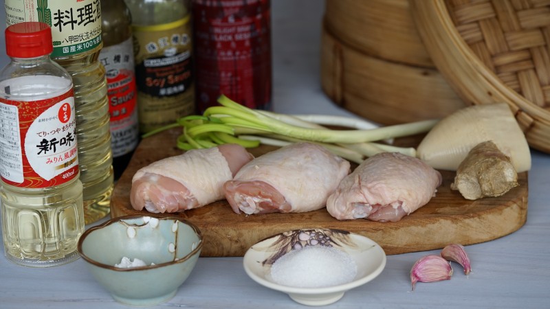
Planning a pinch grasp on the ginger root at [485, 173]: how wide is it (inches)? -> about 1.7 in
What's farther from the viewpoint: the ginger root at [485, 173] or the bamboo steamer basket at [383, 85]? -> the bamboo steamer basket
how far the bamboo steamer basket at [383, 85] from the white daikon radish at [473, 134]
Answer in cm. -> about 16.0 cm
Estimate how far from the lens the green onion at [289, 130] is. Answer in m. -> about 1.117 m
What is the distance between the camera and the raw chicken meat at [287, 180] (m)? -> about 1.005 m
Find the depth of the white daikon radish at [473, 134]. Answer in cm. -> about 108.2 cm
